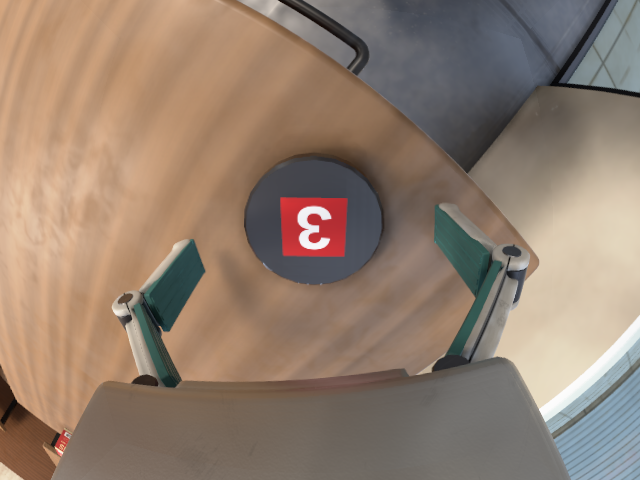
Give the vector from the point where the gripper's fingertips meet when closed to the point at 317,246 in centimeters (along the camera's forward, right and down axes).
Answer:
(1.8, 0.2, 0.5)

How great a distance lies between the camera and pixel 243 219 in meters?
0.200

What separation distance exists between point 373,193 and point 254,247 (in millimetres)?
84

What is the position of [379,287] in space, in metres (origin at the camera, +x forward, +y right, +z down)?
(0.225, 0.046, 0.037)

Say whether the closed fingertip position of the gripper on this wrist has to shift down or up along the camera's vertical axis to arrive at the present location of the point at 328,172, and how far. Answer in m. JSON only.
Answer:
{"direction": "up", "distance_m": 0.039}

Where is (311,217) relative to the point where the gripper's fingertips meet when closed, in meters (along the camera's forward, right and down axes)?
(0.009, -0.001, -0.013)

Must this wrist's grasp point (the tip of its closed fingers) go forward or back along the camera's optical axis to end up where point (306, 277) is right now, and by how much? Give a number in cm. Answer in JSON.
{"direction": "forward", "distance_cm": 3.0}

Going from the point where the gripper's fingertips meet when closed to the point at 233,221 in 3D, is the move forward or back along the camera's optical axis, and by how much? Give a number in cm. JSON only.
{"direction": "forward", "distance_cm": 2.8}

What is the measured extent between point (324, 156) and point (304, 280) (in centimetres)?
8.5

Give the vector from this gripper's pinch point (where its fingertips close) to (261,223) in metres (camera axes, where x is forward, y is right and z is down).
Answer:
(0.011, -0.033, -0.010)

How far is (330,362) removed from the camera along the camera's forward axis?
266 millimetres

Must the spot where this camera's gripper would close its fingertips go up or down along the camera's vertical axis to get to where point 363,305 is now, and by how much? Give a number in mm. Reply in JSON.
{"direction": "down", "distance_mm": 53}

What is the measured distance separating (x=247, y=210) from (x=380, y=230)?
3.32 inches

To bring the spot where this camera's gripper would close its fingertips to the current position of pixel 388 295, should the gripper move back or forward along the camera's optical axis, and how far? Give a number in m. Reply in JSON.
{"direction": "forward", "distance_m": 0.057}

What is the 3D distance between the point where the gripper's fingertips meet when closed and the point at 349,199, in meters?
0.033

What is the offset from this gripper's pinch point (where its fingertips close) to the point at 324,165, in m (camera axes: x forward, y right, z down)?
(-0.005, 0.007, -0.042)

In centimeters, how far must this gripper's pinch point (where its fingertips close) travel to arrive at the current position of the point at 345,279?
6.2

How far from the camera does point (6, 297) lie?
25.1cm

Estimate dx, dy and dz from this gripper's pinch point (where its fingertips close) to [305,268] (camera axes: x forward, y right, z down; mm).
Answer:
(26, -6, 20)

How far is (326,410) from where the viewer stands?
0.045m
